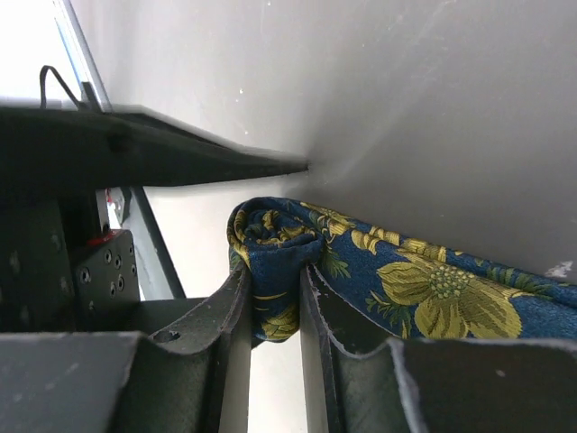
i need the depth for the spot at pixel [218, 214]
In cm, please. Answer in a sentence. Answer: The depth of the spot at pixel [218, 214] is 23.9 cm.
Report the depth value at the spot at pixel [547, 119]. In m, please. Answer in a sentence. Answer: The range from the camera to the spot at pixel [547, 119] is 0.081 m.
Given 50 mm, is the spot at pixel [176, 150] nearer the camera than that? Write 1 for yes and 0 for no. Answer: 0
